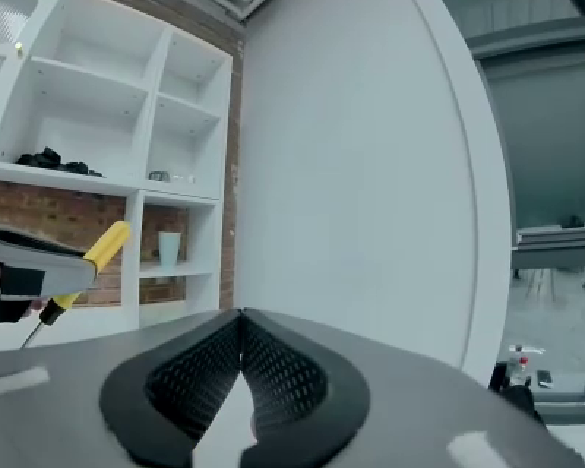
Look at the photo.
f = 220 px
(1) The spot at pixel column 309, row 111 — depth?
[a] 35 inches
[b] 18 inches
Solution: a
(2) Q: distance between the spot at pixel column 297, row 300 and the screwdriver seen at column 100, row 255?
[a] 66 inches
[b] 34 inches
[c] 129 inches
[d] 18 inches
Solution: b
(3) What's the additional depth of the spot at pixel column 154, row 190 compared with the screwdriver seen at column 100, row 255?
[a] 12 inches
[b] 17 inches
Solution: b
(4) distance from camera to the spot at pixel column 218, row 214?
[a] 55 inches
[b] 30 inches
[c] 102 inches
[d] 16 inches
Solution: b
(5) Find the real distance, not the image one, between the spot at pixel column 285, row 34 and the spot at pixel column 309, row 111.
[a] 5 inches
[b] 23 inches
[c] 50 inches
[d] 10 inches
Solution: b
